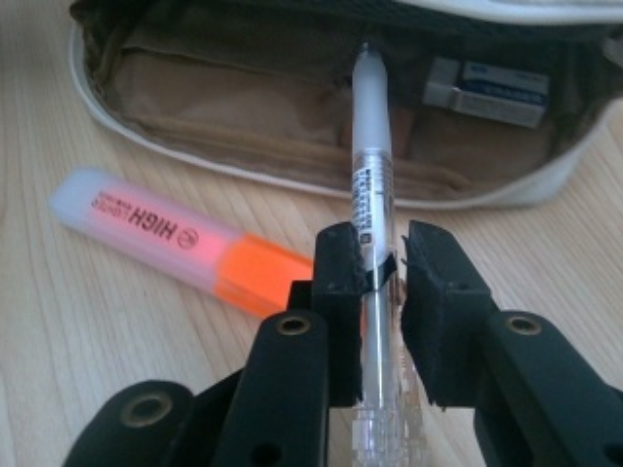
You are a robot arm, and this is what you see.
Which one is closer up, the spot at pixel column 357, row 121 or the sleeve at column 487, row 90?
The spot at pixel column 357, row 121 is closest.
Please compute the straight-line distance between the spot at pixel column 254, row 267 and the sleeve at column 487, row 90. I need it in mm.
approx 102 mm
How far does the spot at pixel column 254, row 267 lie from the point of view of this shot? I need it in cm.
14.0 cm.
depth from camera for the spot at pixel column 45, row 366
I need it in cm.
About 15.3 cm from the camera.
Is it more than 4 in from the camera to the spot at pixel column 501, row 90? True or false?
true
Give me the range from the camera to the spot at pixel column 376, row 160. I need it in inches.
Estimated at 4.0 in.
